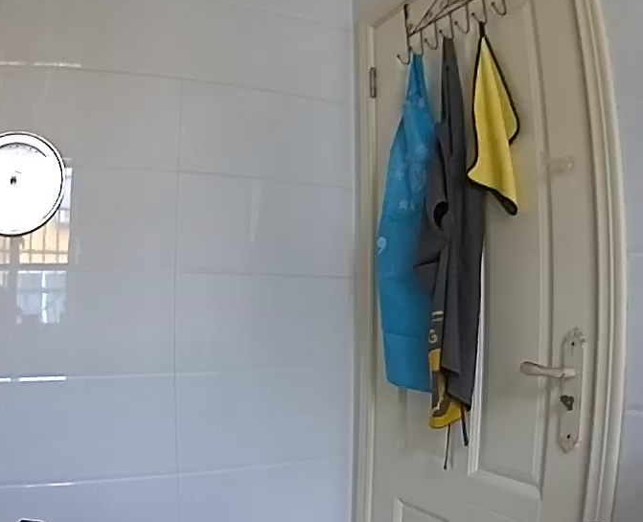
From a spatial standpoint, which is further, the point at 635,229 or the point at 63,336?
the point at 63,336

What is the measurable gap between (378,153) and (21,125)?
1008 millimetres

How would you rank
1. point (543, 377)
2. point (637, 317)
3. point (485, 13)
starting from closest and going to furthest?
point (637, 317)
point (543, 377)
point (485, 13)

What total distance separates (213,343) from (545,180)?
37.54 inches

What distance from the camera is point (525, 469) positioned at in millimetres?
1138

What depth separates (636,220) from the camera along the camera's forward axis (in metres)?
0.944

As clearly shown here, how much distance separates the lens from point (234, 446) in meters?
1.583

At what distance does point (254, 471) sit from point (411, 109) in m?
1.085

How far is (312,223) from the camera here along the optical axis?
69.13 inches

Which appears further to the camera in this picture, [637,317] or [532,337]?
[532,337]

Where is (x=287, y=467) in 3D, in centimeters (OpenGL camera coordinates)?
(-9.8, -60.0, -165.2)

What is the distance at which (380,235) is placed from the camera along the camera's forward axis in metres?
1.546

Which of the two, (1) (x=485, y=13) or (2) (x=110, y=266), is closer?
(1) (x=485, y=13)

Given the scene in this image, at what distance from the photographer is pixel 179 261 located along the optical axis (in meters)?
1.562

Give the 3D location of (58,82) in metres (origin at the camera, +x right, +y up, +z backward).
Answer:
(-0.694, 0.505, -1.445)

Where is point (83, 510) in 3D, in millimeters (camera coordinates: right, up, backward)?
(-631, -639, -1369)

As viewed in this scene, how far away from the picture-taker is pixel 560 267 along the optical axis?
110.7 centimetres

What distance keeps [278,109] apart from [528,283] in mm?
930

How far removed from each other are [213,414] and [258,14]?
1.210 meters

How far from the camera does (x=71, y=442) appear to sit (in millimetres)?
1380

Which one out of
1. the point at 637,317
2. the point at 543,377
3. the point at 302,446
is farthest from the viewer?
the point at 302,446

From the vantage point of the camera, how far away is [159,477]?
1477 millimetres

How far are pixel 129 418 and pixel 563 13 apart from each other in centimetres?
142.1
